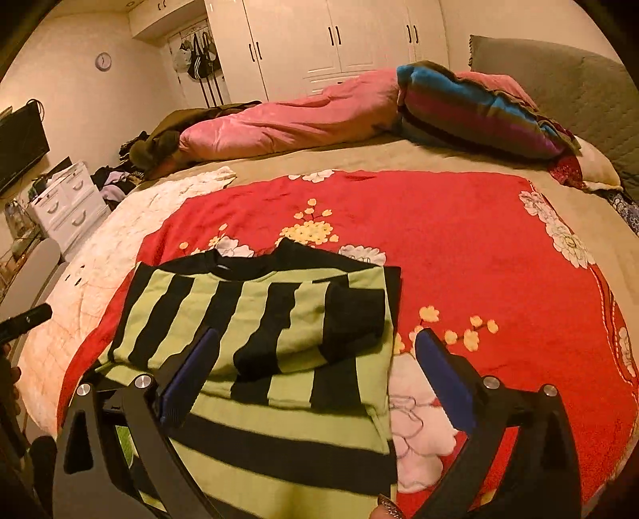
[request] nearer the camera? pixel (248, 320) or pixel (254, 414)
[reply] pixel (254, 414)
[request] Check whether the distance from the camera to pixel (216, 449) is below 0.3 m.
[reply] yes
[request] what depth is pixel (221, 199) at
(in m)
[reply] 0.516 m
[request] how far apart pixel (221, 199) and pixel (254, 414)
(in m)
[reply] 0.462 m
